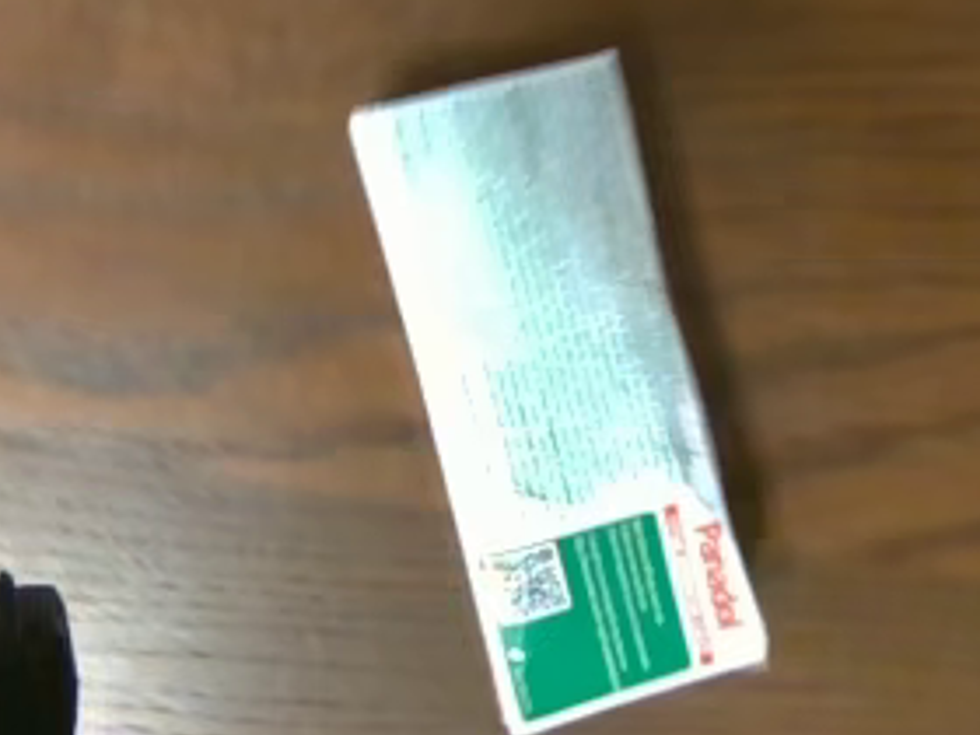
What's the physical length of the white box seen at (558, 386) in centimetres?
About 12.0 cm.
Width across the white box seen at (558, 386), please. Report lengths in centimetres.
About 4.8 cm.
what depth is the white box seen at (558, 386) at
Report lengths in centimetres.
About 20.8 cm.
